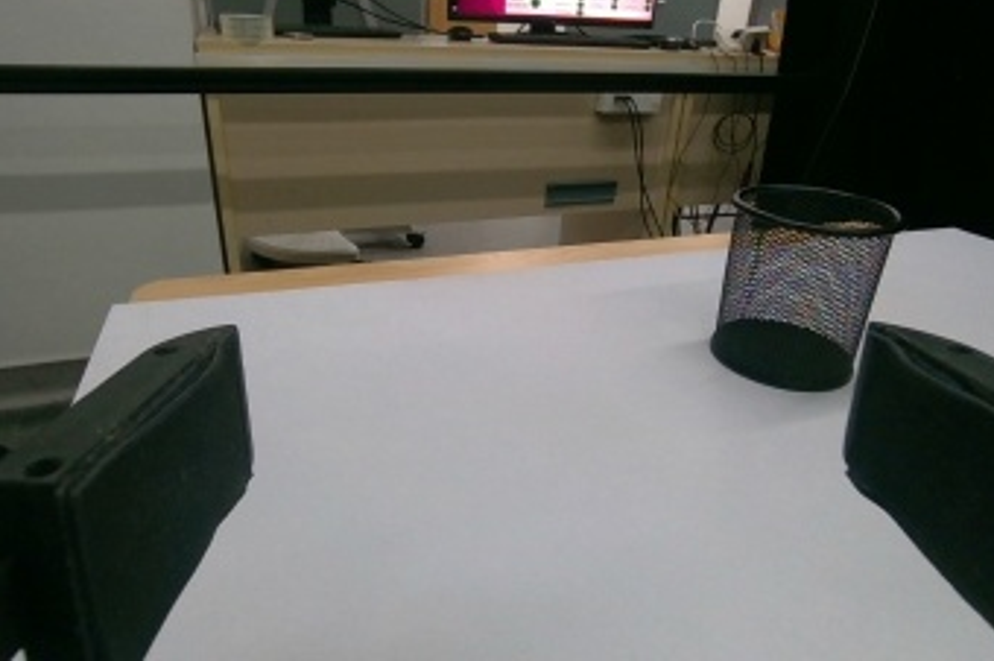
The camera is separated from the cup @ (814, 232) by 32 cm.
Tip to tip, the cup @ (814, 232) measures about 12 cm.
